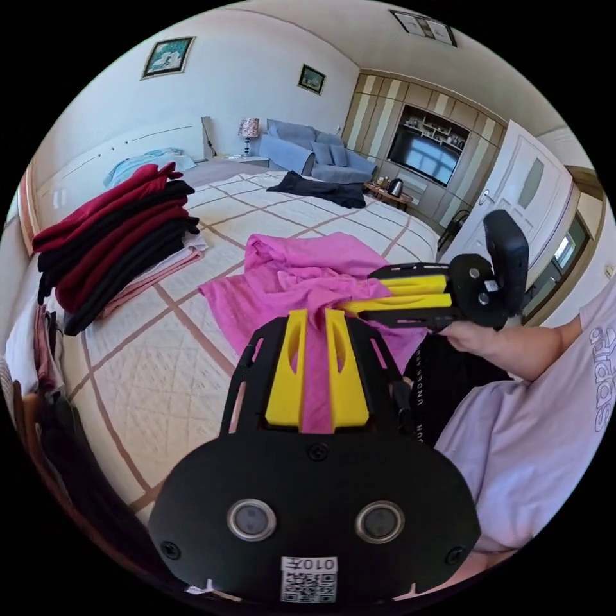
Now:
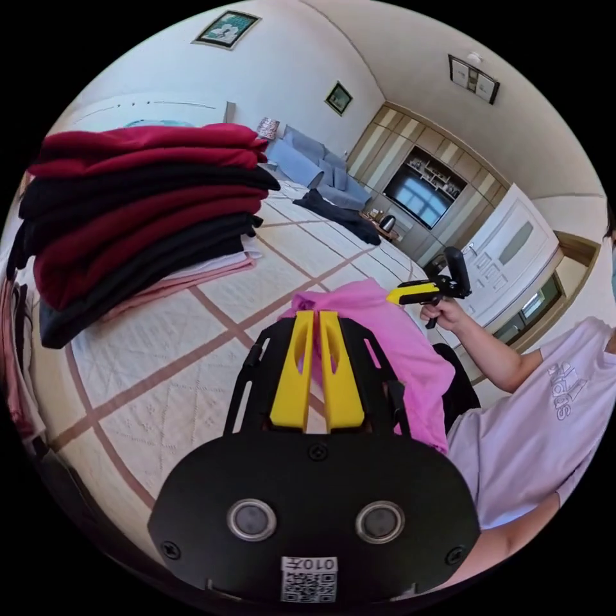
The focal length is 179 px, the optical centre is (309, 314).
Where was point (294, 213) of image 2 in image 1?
[263, 200]
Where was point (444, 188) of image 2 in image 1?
[448, 141]
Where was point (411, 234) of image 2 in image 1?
[427, 195]
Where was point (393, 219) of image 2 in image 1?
[400, 182]
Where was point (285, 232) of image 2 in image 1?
[245, 220]
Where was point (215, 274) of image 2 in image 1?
[170, 270]
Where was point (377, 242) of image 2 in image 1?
[362, 204]
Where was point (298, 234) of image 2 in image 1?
[259, 218]
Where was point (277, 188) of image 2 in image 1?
[190, 192]
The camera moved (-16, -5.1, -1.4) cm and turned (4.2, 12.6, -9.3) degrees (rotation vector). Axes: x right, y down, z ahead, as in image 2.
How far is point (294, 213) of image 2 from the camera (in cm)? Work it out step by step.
In image 1: (263, 200)
Lens distortion: too large to triangulate
Depth ≈ 53.6 cm
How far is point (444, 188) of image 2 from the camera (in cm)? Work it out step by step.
In image 1: (448, 141)
Lens distortion: too large to triangulate
Depth ≈ 236.9 cm
